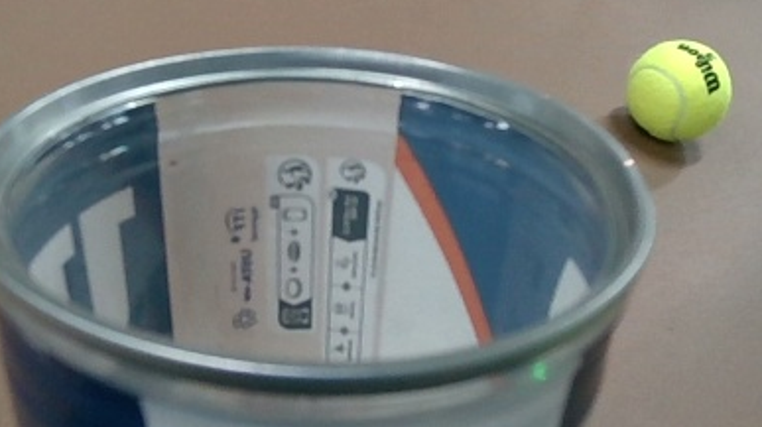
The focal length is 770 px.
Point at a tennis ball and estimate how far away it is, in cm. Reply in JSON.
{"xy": [678, 81], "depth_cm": 49.2}
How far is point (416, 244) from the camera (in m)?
0.159
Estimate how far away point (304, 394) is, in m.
0.081
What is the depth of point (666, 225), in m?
0.459
